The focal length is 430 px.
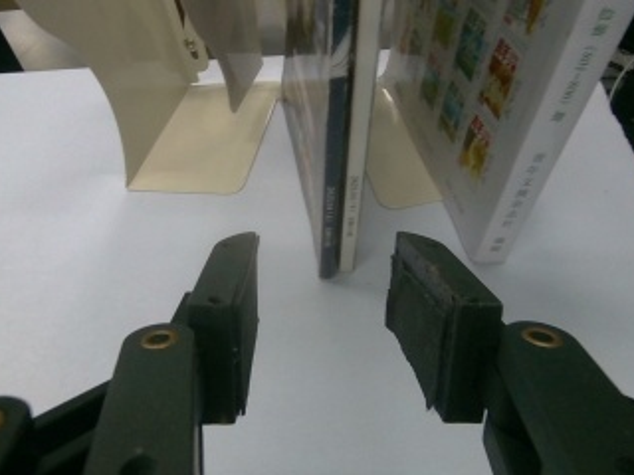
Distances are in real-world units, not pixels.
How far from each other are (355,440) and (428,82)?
0.202 meters

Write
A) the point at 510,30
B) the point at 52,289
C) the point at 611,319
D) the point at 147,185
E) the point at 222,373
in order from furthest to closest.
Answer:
the point at 147,185 > the point at 52,289 > the point at 611,319 > the point at 510,30 > the point at 222,373

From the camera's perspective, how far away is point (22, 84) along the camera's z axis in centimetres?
41.7

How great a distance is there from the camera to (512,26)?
0.570 feet

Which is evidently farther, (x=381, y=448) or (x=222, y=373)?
(x=381, y=448)

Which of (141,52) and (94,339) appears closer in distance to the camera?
(94,339)

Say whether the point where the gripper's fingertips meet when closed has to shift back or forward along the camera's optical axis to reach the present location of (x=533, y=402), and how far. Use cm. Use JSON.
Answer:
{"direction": "back", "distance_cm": 5.5}

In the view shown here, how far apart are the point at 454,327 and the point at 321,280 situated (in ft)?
0.531

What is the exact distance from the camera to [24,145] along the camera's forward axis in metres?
0.343

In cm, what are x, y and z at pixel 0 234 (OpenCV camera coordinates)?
(-21.3, -0.2, 27.5)

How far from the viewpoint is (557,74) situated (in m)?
0.152

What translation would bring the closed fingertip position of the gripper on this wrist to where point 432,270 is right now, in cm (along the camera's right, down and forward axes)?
(2.1, -0.1, -3.1)

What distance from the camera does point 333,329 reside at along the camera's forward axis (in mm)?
213

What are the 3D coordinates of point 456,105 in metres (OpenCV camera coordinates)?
(0.072, -0.069, 0.230)

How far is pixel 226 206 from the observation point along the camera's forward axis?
274 millimetres

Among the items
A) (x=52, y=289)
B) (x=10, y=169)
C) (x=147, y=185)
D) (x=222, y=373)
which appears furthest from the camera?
(x=10, y=169)

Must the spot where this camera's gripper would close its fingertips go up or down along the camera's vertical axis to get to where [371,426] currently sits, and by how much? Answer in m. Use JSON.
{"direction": "down", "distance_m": 0.073}

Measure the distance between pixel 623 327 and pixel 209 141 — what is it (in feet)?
0.895

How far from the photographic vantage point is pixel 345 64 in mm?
143

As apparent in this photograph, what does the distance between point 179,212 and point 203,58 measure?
163mm

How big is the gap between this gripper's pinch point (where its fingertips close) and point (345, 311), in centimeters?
11.1

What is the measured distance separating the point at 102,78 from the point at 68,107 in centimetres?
14.7

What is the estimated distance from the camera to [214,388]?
7.4 cm

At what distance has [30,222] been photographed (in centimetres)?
28.0

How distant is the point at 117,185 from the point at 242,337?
26.4 centimetres

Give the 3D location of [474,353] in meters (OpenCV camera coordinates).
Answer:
(0.026, 0.019, 0.073)

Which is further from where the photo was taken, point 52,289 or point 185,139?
point 185,139
